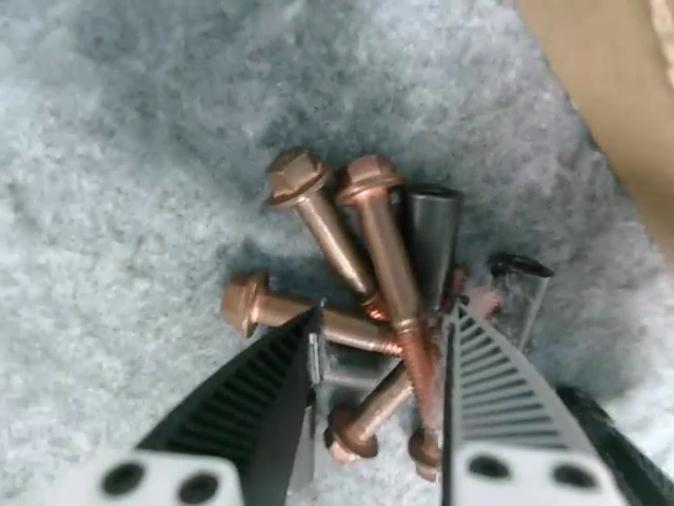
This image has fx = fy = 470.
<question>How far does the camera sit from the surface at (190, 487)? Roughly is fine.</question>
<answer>The distance between the lens and the surface at (190, 487) is 7 cm.</answer>
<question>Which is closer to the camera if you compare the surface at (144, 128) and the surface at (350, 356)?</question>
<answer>In the comparison between the surface at (144, 128) and the surface at (350, 356), the closer to the camera is the surface at (144, 128).</answer>
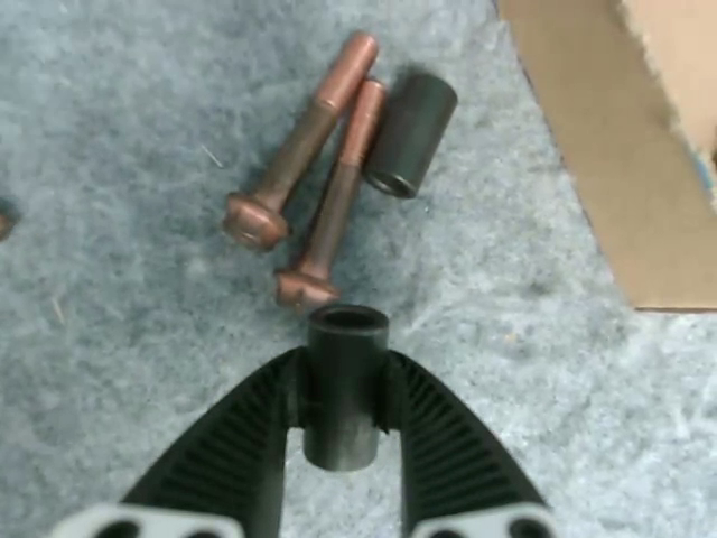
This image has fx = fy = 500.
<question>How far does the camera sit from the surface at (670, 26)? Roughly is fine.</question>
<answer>The distance between the lens and the surface at (670, 26) is 20 cm.</answer>
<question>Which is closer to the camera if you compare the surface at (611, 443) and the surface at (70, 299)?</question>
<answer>In the comparison between the surface at (611, 443) and the surface at (70, 299), the closer to the camera is the surface at (70, 299).</answer>
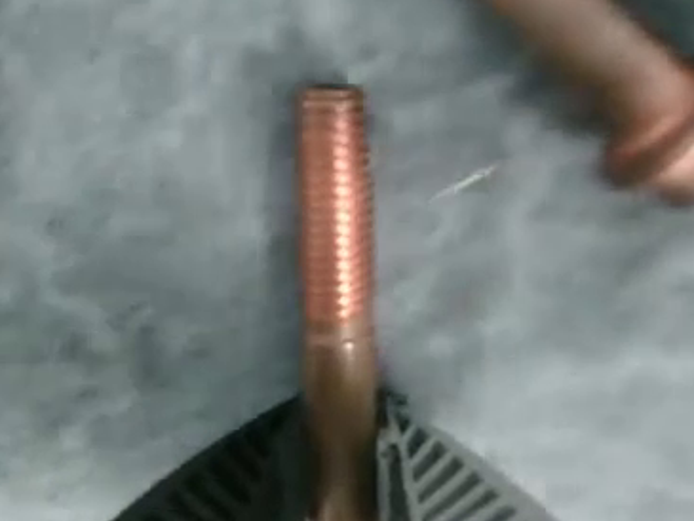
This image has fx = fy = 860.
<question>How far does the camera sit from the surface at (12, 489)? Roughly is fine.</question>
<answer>The distance between the lens and the surface at (12, 489) is 12 cm.</answer>
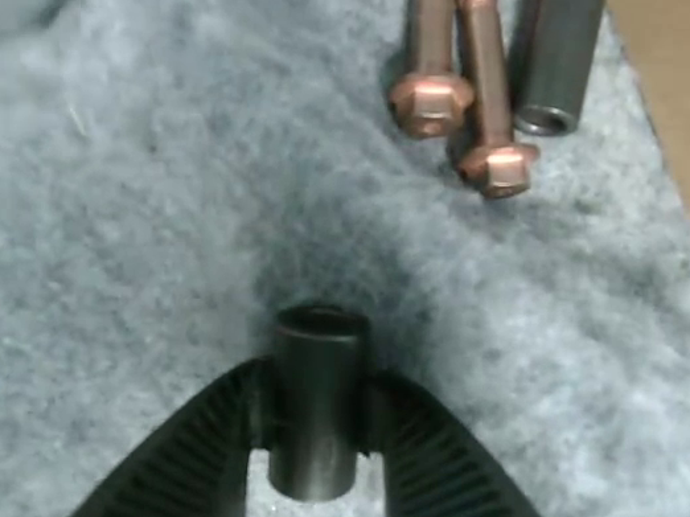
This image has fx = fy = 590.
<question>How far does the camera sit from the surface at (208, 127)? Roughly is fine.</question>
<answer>The distance between the lens and the surface at (208, 127) is 14 cm.</answer>
